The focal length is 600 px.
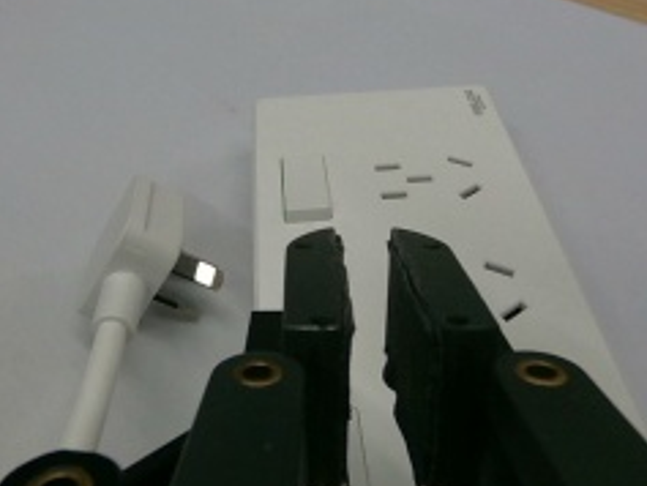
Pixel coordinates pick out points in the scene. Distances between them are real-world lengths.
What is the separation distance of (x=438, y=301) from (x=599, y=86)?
225 millimetres

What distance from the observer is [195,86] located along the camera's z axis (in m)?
0.262

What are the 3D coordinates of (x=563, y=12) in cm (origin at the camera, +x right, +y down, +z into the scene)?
(12.1, -11.7, 30.0)

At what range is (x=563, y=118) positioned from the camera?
24.3 centimetres

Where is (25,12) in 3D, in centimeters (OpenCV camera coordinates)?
(-15.9, -12.3, 31.1)

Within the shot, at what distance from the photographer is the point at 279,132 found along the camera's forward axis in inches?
7.86

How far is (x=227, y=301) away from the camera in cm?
18.3

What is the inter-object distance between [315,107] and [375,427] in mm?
119

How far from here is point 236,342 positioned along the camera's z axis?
0.173 meters

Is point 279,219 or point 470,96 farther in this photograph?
point 470,96

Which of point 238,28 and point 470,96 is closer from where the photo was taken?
point 470,96

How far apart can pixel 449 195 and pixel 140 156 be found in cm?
12.2

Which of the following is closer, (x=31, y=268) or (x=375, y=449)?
(x=375, y=449)

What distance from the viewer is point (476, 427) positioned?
0.224 ft

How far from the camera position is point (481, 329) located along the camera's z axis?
67 mm

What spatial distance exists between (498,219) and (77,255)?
0.443 ft

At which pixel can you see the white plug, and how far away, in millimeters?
(148, 241), 151 millimeters

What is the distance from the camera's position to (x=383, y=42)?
284 millimetres
